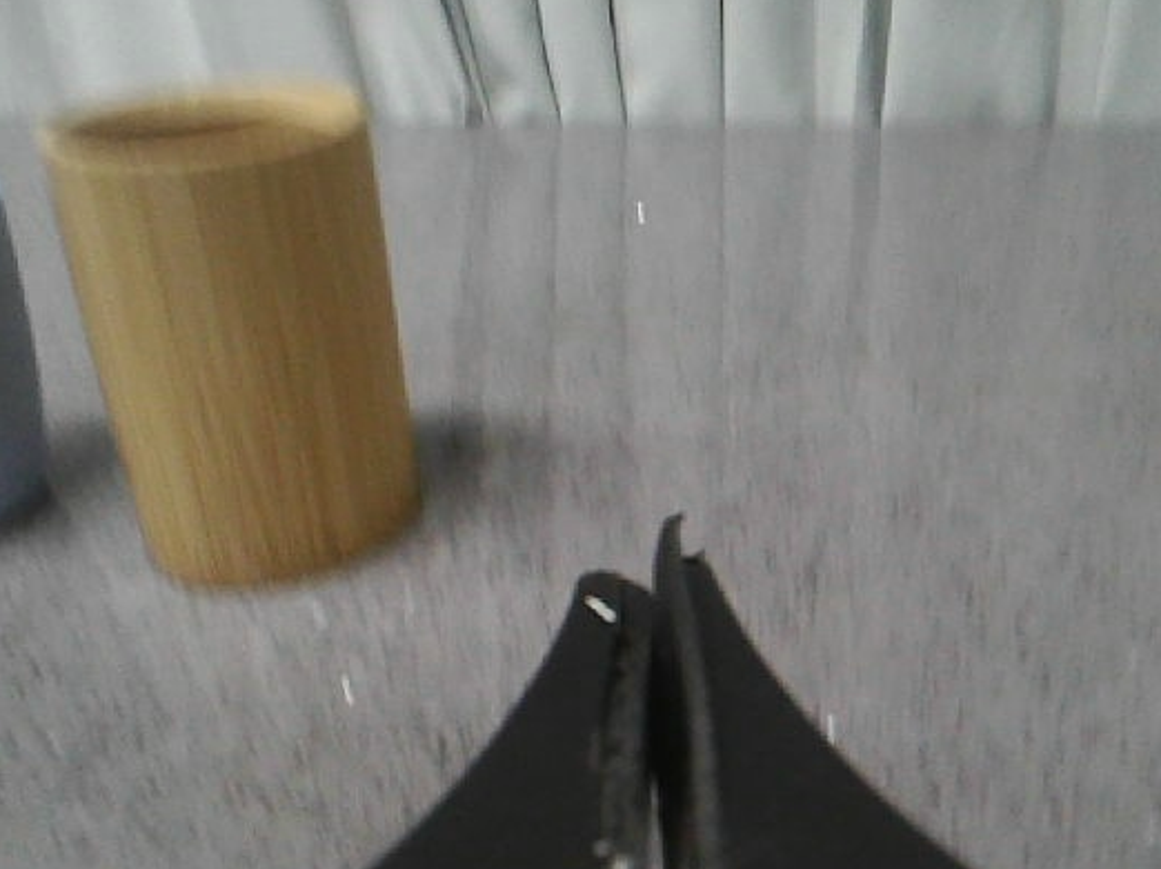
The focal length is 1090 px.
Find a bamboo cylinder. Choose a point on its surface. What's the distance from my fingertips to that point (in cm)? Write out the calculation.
Where the fingertips would meet: pixel (654, 652), depth ≈ 11.7 cm
Bamboo cylinder: pixel (221, 216), depth ≈ 25.9 cm
Ahead = object depth - fingertip depth = 25.9 - 11.7 = 14.2 cm
Right of the fingertips ≈ -9.8 cm
Down from the fingertips ≈ -6.4 cm
Total distance = √(ahead² + right² + down²) = √(14.2² + (-9.8)² + (-6.4)²) = 18.4 cm
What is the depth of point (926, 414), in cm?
38.5
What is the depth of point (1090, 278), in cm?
48.8
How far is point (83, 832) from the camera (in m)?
0.237
